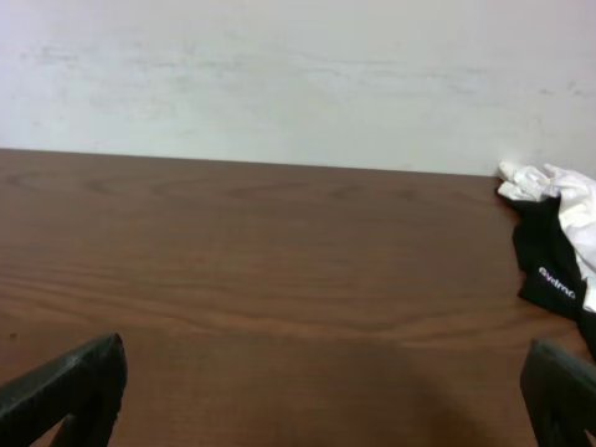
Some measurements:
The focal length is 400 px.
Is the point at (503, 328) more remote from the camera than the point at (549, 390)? Yes
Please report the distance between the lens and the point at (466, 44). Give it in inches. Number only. 19.9
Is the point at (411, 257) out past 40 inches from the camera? No
